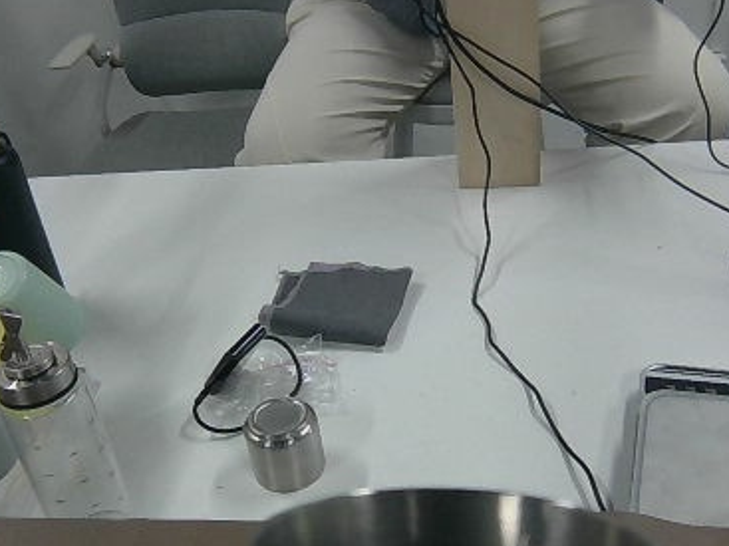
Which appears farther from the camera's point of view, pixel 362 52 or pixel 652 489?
pixel 362 52

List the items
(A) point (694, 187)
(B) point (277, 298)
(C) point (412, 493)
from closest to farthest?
(C) point (412, 493) < (B) point (277, 298) < (A) point (694, 187)

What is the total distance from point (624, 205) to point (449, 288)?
0.238 m

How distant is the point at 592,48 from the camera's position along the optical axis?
1253 mm

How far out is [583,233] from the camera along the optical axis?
3.174 ft

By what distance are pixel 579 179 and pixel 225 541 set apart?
0.682 m

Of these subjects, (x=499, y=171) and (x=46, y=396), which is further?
(x=499, y=171)

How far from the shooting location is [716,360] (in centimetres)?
77.7

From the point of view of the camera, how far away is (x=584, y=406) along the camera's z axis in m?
0.748

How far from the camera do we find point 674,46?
1.211 meters

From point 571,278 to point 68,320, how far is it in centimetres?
46.8

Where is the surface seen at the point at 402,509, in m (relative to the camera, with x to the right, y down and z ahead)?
(0.011, 0.072, 0.278)

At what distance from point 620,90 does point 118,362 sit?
73.8 centimetres

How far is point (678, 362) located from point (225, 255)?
0.488 meters

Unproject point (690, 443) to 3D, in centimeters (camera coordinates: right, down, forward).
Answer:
(23.0, 12.1, 64.9)

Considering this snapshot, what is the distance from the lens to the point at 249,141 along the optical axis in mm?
1243

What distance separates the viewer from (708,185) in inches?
40.21

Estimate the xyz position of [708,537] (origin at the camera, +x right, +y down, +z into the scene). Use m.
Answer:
(0.185, 0.142, 0.493)

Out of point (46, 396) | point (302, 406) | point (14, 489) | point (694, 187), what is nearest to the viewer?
point (46, 396)

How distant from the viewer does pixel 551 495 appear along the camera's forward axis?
67.0 centimetres

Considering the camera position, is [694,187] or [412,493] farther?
[694,187]

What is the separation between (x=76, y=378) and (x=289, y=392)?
0.234 metres

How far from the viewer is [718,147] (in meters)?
1.093
